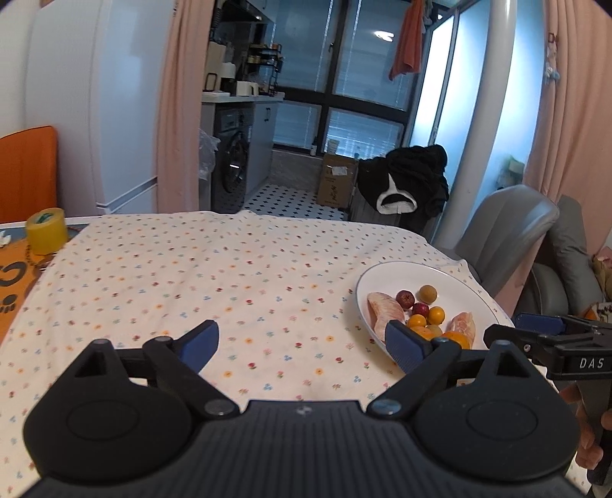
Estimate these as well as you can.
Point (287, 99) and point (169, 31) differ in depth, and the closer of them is point (169, 31).
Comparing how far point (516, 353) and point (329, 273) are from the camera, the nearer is point (516, 353).
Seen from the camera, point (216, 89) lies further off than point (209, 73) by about 208 mm.
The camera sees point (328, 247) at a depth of 480 mm.
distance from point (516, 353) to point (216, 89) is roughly 1925 mm
